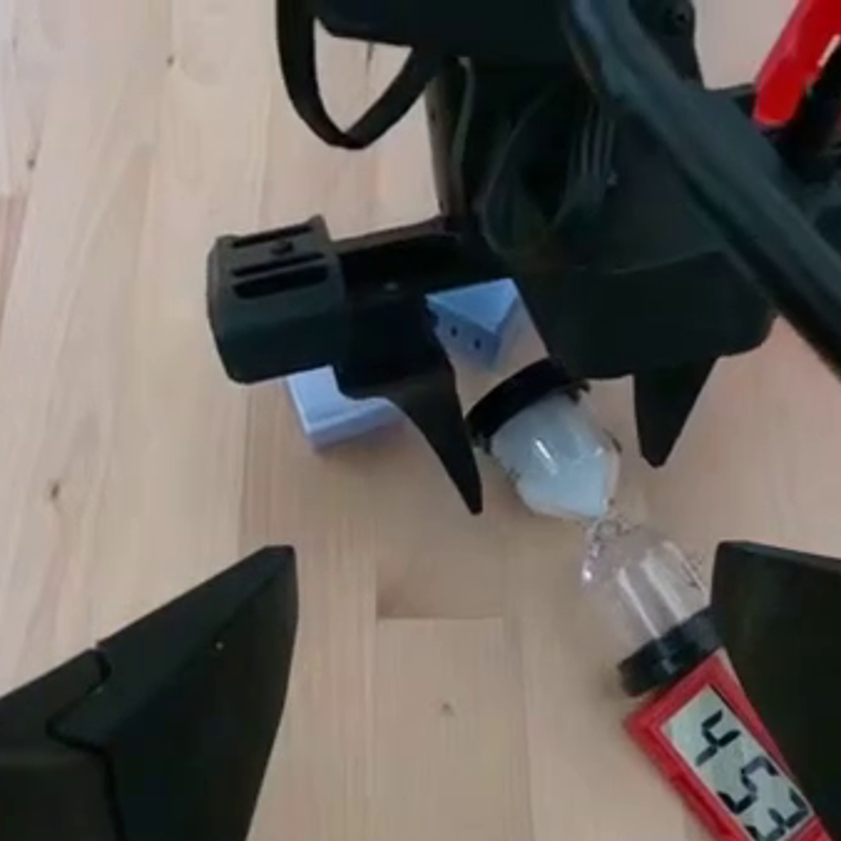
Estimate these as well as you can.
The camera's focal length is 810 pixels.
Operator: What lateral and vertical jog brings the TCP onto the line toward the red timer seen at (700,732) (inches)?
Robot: Slide 2.7 in to the right and 4.5 in down.
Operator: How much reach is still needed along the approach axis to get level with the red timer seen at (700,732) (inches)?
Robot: The red timer seen at (700,732): 4.2 in.
